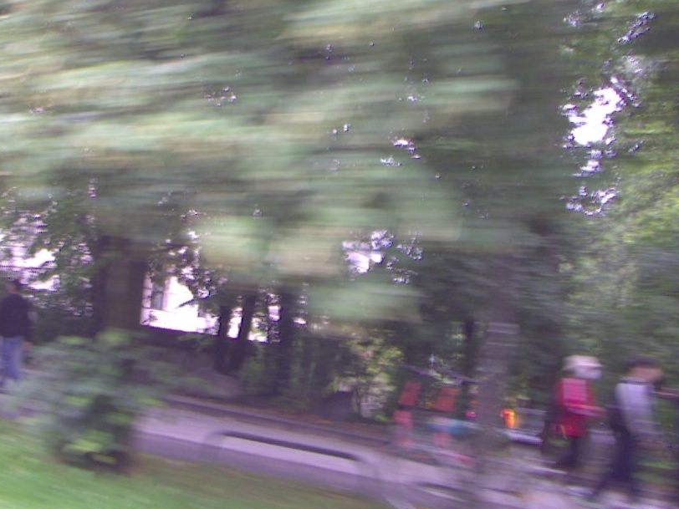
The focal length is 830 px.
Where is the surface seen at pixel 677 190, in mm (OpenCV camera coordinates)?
(1916, -333, 4910)

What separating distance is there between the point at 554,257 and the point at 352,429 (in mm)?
4543

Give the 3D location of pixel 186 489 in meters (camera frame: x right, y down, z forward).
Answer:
(-1.26, 1.85, 6.58)

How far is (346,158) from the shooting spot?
11.0ft

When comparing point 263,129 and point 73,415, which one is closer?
point 263,129

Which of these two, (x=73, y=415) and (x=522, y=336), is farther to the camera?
(x=522, y=336)

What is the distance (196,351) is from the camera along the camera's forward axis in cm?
3678

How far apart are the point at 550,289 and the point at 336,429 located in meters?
3.82

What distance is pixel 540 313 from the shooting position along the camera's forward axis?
38.3ft

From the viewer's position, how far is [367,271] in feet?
10.4

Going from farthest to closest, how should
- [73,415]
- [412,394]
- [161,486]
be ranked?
1. [412,394]
2. [161,486]
3. [73,415]

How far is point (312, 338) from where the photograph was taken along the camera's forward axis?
1369 cm

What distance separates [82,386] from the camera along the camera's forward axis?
6.30 meters

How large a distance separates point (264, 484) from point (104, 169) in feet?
14.6

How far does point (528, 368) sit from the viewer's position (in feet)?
41.2

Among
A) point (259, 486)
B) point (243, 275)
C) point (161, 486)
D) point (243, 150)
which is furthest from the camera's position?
point (259, 486)

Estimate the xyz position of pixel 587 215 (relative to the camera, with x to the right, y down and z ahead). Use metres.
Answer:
(1.12, -0.16, 3.87)

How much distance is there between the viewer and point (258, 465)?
8.80m

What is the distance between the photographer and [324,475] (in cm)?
856

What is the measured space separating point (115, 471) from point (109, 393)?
2.46ft

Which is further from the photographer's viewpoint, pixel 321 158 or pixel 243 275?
pixel 321 158

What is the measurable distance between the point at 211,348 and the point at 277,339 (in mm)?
20984

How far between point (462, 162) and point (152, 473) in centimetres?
426
